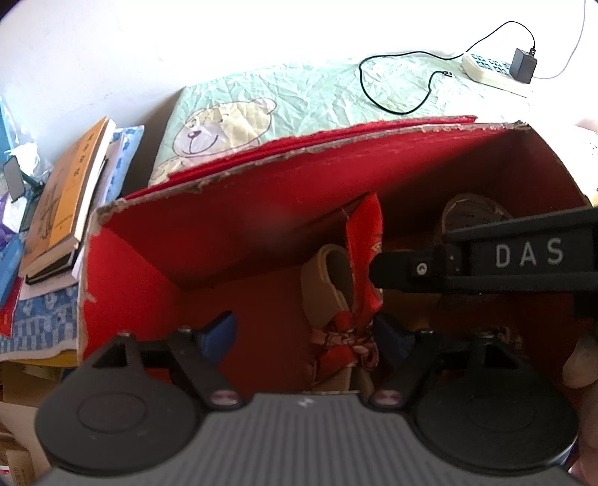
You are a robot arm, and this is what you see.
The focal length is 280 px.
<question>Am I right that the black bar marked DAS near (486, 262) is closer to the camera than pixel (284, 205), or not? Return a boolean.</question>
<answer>true</answer>
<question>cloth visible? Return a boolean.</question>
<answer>true</answer>
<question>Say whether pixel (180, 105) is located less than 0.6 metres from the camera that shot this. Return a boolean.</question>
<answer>true</answer>
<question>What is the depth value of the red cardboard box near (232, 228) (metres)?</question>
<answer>around 0.172 metres</answer>
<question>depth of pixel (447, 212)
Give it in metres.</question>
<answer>around 0.190 metres</answer>
